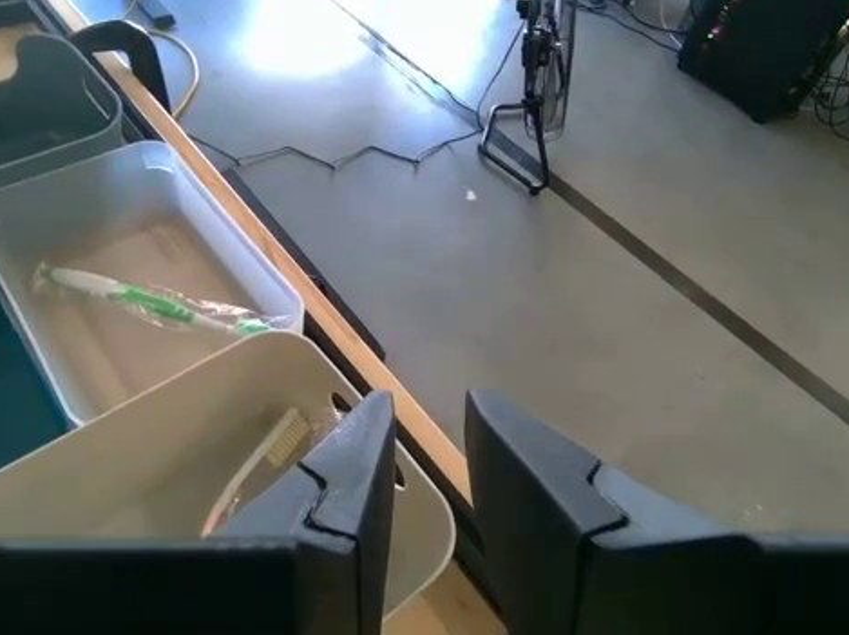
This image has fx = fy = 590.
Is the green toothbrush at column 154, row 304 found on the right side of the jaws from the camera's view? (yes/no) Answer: No.
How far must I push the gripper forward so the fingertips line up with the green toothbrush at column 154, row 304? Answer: 242 mm.
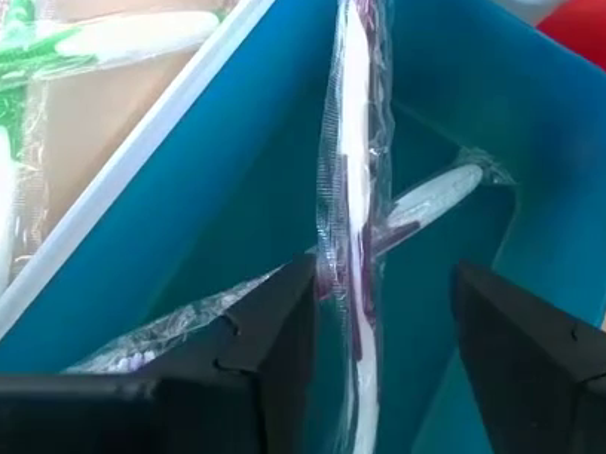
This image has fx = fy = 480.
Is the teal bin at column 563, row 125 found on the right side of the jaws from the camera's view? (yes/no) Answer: Yes.
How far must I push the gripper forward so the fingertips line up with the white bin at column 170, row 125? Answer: 24 mm.
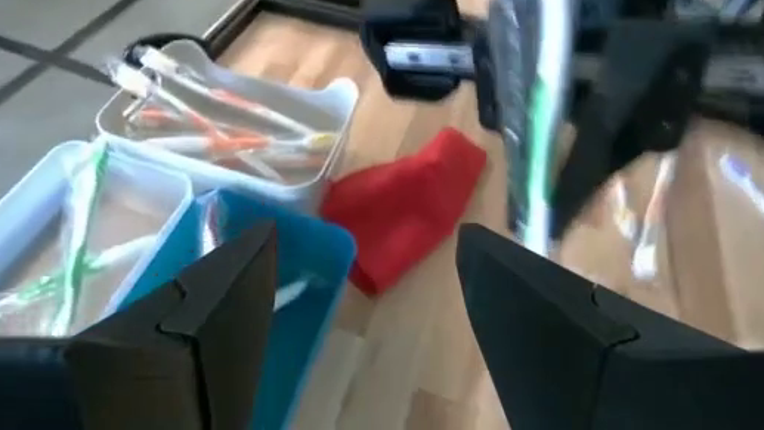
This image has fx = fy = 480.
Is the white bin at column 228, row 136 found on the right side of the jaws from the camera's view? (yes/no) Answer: No.
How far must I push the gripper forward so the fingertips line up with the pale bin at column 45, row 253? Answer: 233 mm.
